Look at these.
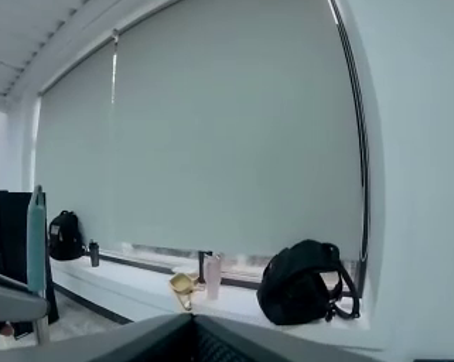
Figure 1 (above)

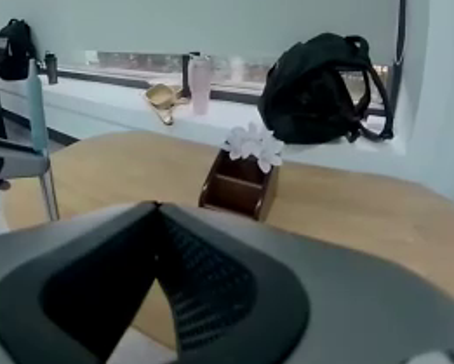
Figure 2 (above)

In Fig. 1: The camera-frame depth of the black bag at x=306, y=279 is 80.3 centimetres.
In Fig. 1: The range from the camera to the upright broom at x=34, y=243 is 17.3 centimetres.
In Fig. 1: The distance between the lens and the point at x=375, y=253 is 83.2 centimetres.
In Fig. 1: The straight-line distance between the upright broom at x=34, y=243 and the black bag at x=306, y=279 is 89.5 centimetres.
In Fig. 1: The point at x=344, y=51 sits 105.7 centimetres from the camera.
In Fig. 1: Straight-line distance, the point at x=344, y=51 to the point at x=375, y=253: 103.3 centimetres.
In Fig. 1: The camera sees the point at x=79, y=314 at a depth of 129.9 centimetres.
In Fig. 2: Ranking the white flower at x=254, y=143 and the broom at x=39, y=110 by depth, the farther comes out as the white flower.
